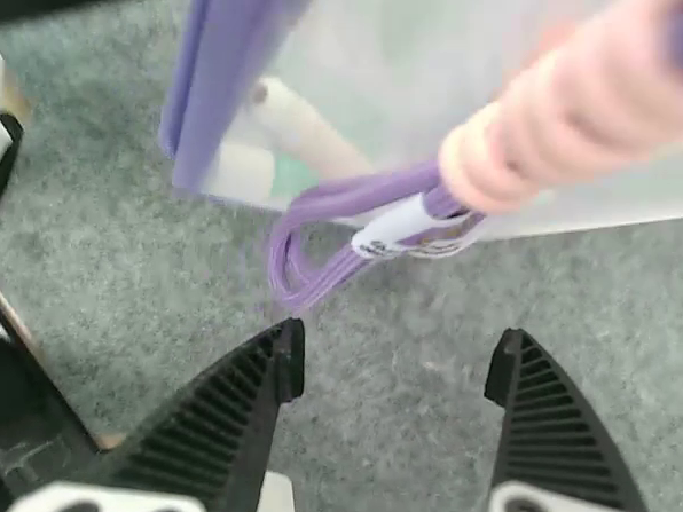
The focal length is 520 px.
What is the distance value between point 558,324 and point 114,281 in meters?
0.21

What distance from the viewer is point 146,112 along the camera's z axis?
23.6cm

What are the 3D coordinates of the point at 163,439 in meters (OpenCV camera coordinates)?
(-0.029, 0.030, 0.085)

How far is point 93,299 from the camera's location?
232 mm

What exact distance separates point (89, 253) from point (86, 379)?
2.20 inches

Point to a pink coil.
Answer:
[554,121]

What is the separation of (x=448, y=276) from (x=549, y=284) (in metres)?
0.05

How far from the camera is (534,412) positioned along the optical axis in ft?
0.33

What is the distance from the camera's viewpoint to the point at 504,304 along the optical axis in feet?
0.85

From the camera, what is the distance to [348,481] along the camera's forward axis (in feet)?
0.81

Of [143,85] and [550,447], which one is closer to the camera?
[550,447]

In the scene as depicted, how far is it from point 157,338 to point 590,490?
19.7 cm

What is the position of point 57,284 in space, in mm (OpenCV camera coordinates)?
(-125, 13, 230)

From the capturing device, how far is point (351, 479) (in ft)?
0.81

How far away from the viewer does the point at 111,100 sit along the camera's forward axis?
0.23 metres

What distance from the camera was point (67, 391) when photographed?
23.0cm

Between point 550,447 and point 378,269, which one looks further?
point 378,269
